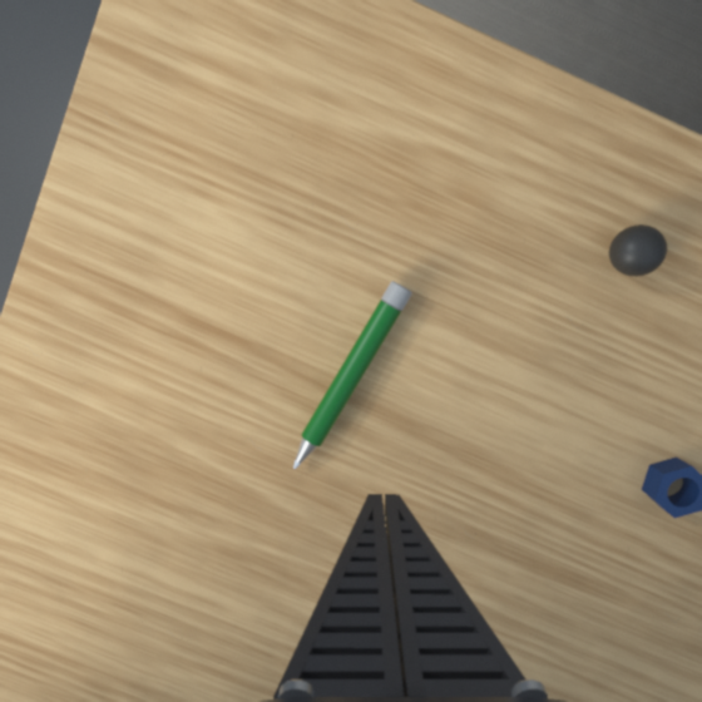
> Sideways move to line up with the marker, please. (in m) Use a full sentence.
In the left-right direction, the marker is displaced from the claw by 0.006 m left.
> As viewed from the wrist camera, by how much is the ball above or below the gripper's line? (in m) Use a full sentence.
The TCP, moving up or down in the tool frame to center on the ball, needs to go 0.021 m up.
> gap between jaw tips and the nut? (in m) Use a full sentence.
The distance separating the nut from the fingertips is 0.303 m.
> For this image, determine the depth of the ball. (in m) Use a full sentence.
The distance from the camera to the ball is 0.293 m.
> The surface at (592,112) — how much sideways and how much up or down to line up? (in m) Use a full sentence.
The alignment correction needed for the surface at (592,112) in the tool frame is 0.140 m right and 0.094 m up.
> How much lateral travel brings the tool tip in line with the ball? (in m) Use a full sentence.
The horizontal offset in the image from the tool tip to the ball is 0.159 m right.
